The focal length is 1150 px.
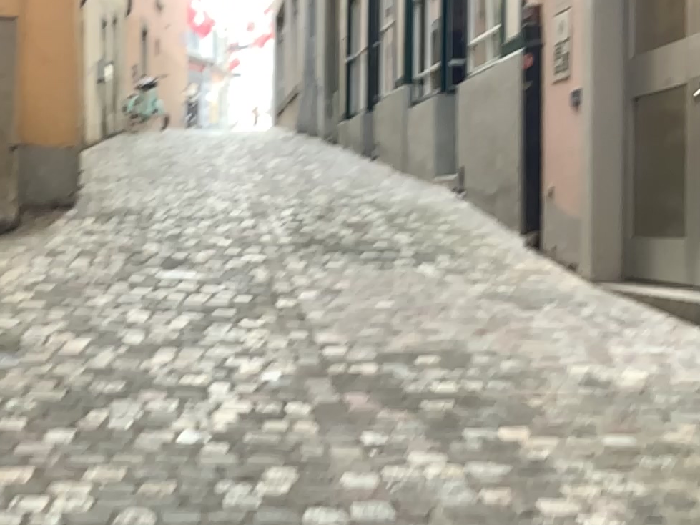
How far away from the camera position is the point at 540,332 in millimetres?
4535

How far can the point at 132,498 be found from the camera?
257 centimetres

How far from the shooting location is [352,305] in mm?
4848

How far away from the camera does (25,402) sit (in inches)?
130

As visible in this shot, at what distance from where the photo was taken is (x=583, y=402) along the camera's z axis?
3538 mm

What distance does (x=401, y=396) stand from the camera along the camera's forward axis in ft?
11.7

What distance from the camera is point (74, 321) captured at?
4.41 m

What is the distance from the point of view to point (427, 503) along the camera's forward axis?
2.66 m
